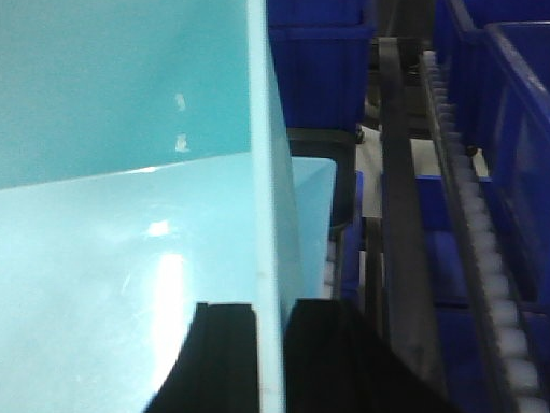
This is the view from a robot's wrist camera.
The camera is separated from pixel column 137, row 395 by 19.2 centimetres.
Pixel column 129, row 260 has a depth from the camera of 22.3 centimetres.
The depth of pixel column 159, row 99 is 22.7 centimetres.
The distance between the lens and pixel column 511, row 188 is 60.5 centimetres.
